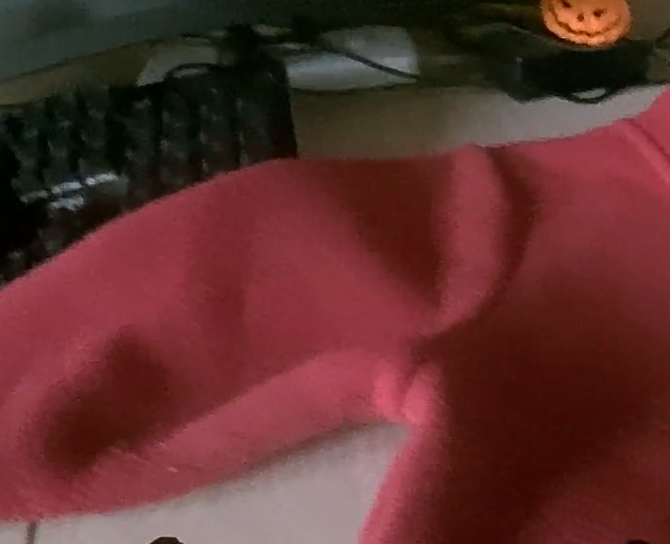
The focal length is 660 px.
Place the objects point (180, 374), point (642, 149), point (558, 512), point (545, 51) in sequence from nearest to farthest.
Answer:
point (558, 512), point (180, 374), point (642, 149), point (545, 51)

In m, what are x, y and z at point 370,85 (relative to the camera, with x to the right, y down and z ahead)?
(0.021, -0.123, 0.428)

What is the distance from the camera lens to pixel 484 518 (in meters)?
0.185

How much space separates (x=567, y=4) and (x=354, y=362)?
1.009 ft

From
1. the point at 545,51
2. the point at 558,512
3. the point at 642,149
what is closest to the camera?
the point at 558,512

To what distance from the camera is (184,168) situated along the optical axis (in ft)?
0.999

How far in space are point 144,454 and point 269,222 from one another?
10.1 cm

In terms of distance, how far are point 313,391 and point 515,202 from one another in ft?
0.427

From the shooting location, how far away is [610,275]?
259 mm

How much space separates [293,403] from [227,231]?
7.5 cm

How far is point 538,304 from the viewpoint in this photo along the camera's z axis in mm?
249

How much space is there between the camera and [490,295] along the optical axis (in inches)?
9.92

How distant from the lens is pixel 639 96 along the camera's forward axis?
408 millimetres

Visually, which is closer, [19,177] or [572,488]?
[572,488]

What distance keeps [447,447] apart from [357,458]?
30 mm

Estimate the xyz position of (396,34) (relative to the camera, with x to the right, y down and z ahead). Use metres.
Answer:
(0.038, -0.163, 0.435)

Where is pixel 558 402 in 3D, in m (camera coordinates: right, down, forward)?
(0.075, 0.043, 0.215)

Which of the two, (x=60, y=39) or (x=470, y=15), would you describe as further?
(x=470, y=15)

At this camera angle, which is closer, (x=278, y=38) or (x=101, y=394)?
(x=101, y=394)

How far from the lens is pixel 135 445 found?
21.8 cm

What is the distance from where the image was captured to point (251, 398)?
22.8 cm

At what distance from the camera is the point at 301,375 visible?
230 mm

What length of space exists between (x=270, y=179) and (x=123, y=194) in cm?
7.7
